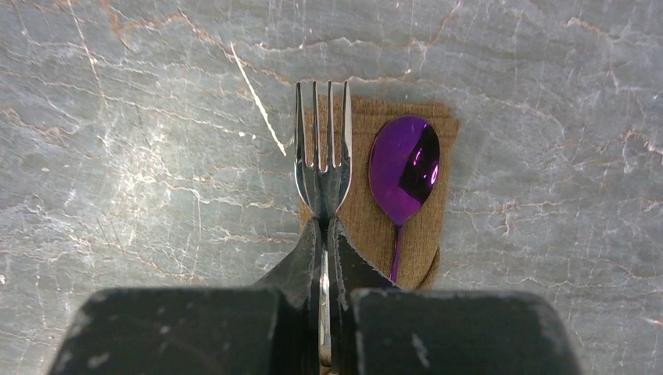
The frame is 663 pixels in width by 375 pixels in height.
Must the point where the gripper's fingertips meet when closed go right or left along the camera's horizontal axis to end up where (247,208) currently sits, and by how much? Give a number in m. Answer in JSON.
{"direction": "left", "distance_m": 0.049}

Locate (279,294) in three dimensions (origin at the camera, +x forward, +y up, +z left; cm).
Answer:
(3.8, -1.2, 0.6)

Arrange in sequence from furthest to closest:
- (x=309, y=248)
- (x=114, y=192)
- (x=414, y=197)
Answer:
(x=114, y=192) > (x=414, y=197) > (x=309, y=248)

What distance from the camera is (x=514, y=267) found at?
22.4cm

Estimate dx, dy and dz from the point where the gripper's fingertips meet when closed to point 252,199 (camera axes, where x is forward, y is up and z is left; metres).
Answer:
(0.055, 0.010, 0.046)

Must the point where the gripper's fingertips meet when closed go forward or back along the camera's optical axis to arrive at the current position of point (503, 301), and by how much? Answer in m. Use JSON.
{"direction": "back", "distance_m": 0.116}

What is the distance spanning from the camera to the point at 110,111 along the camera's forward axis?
191 mm

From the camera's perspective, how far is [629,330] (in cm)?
23.8

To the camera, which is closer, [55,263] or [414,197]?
[414,197]

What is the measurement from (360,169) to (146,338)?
6.35 inches

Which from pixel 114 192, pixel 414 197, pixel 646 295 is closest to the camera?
pixel 414 197

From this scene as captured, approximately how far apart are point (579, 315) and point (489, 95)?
0.549 feet

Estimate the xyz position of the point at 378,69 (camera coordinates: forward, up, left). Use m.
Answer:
(0.197, 0.069, -0.028)

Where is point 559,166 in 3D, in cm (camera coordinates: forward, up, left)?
(21.4, 1.4, -14.7)

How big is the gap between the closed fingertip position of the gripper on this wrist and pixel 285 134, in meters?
0.074

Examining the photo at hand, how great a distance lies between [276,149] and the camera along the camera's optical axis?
7.90 inches

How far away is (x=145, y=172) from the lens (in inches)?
7.80

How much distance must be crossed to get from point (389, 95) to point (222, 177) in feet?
0.363

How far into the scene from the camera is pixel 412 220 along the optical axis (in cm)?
19.4

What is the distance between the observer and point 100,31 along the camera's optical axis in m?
0.184

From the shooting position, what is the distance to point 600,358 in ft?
0.791

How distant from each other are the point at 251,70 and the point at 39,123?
12.3cm

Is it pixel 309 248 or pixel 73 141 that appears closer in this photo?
pixel 309 248

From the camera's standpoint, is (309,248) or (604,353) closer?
(309,248)

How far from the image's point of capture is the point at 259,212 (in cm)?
20.7

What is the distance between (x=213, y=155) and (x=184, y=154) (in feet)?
0.055

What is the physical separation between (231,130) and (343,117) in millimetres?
80
